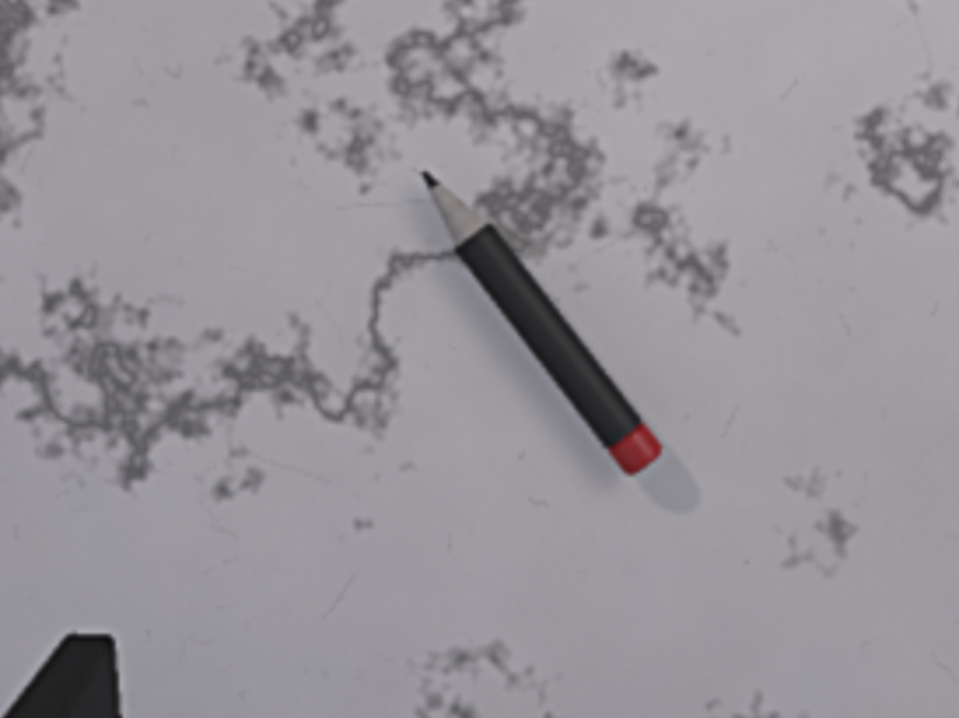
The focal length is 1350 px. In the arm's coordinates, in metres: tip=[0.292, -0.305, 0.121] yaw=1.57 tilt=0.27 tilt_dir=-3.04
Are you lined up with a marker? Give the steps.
Marker: pixel (547, 334)
Where the gripper would land: (586, 449)
Gap right in the image ≈ -0.009 m
Gap up in the image ≈ 0.029 m
Image right, in the arm's axes = (cos(yaw), sin(yaw)) = (cos(1.57), sin(1.57)) = (0.001, 1.000)
Image up, in the arm's axes = (-sin(yaw), cos(yaw)) = (-1.000, 0.001)
Move = gap right · image right + gap up · image up = -0.009 · (0.001, 1.000) + 0.029 · (-1.000, 0.001) = (-0.029, -0.009) m
Target = tip + move = (0.292, -0.305) + (-0.029, -0.009) = (0.263, -0.314) m
Distance to move = √((-0.029)² + (-0.009)²) = 0.030 m
Lined up (within 0.02 m)? 0.030 ≥ 0.02, so no
